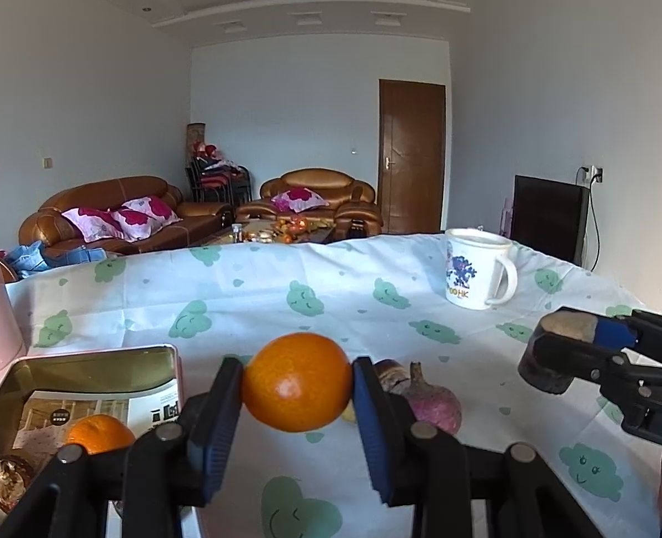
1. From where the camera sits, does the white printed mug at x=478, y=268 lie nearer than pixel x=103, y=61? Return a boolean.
True
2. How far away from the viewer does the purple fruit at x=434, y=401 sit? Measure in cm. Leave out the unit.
19.6
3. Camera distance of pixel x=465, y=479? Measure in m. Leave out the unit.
0.059
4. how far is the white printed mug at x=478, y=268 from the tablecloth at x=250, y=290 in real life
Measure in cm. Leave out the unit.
30.0
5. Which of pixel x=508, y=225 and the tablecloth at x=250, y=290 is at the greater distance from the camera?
pixel x=508, y=225
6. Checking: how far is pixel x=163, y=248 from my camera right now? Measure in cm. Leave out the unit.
233.2
